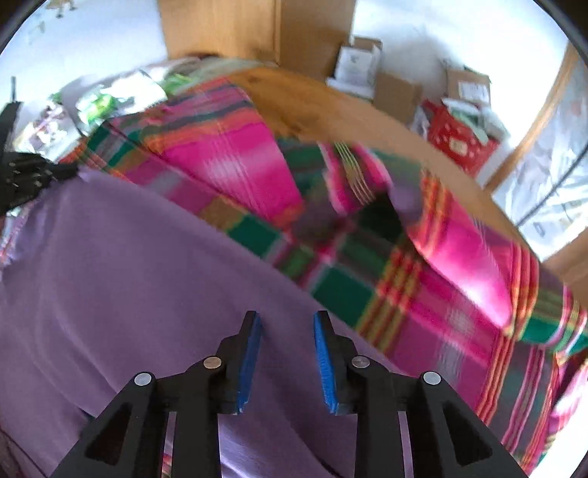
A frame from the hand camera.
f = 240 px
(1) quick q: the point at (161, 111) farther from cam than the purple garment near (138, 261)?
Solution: Yep.
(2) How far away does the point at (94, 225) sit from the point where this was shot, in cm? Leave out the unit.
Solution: 14.8
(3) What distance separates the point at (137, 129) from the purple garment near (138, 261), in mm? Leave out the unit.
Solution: 173
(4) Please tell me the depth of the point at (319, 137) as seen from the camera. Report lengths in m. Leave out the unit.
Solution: 0.240
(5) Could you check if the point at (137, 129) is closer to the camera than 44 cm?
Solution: Yep.
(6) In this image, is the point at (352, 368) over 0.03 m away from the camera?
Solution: Yep.
